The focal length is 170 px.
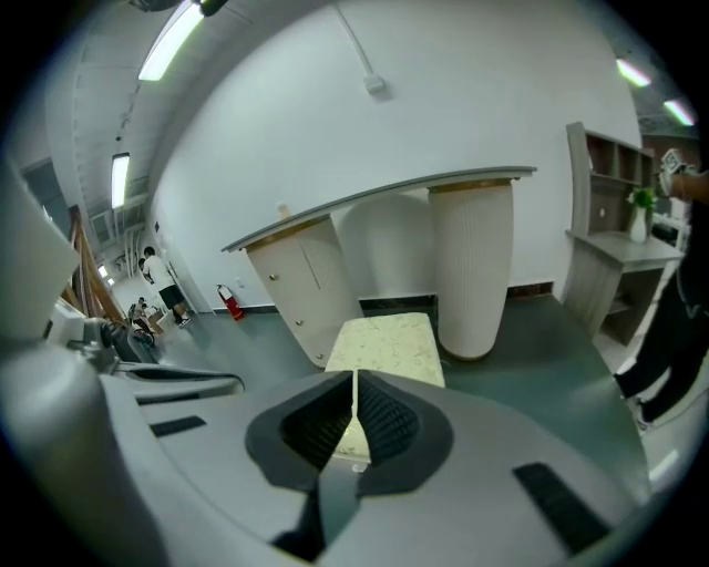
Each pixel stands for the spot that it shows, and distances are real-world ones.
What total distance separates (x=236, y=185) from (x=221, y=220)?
0.417 meters

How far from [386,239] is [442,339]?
0.609 m

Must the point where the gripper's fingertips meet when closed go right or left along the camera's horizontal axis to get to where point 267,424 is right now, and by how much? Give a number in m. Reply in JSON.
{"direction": "left", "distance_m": 0.025}

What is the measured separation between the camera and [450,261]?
0.517 m

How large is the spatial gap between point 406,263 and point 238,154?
4.626ft

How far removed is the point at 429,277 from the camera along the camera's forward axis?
97.8 cm

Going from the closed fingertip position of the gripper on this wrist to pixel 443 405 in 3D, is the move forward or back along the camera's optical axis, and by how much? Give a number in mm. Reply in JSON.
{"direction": "back", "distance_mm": 47}

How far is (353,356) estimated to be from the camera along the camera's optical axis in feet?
1.185

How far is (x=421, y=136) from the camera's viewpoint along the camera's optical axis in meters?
0.625

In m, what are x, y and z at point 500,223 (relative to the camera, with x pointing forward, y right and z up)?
(0.372, 0.404, 0.172)

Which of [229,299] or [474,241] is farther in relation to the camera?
[229,299]

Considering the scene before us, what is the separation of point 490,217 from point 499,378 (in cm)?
63.6

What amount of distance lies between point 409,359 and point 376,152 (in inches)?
36.11

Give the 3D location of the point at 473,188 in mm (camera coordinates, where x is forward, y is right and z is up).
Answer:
(350, 304, 248)

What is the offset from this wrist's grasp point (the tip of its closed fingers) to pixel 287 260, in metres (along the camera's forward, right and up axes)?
(0.446, -0.231, 0.134)

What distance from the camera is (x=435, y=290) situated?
100.5cm

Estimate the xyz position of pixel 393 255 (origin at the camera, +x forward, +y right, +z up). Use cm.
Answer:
(97.4, 22.2, 17.1)

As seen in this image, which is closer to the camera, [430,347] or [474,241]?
[430,347]

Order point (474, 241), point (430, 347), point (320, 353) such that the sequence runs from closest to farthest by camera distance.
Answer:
1. point (430, 347)
2. point (474, 241)
3. point (320, 353)

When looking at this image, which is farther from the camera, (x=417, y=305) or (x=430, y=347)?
(x=417, y=305)

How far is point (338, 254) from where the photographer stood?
0.692 meters

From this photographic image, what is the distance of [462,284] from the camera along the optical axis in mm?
510

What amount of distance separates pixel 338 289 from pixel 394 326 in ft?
1.097

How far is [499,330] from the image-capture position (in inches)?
27.55

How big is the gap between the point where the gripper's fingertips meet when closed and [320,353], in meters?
0.729

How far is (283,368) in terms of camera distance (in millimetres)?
980

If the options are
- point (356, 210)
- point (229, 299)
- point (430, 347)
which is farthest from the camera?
point (229, 299)
